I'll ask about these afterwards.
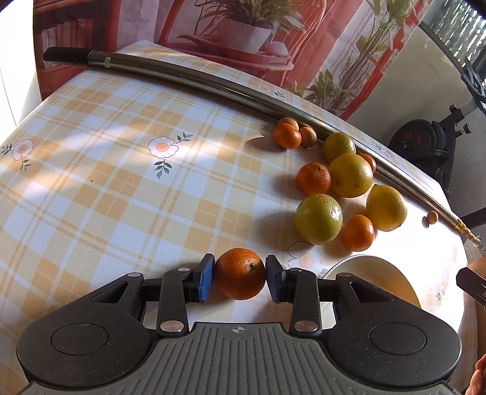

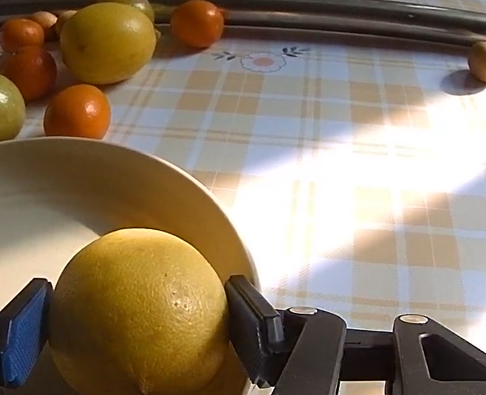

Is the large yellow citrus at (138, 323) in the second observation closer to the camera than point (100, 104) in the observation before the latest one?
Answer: Yes
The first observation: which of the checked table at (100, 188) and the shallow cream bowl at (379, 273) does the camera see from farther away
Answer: The shallow cream bowl
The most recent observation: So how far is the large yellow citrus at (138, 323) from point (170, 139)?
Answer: 181 mm
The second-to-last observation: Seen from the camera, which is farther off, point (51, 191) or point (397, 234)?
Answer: Point (397, 234)
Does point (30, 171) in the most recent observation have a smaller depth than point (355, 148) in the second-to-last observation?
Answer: Yes
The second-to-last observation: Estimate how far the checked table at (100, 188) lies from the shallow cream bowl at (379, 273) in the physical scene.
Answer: 283 mm
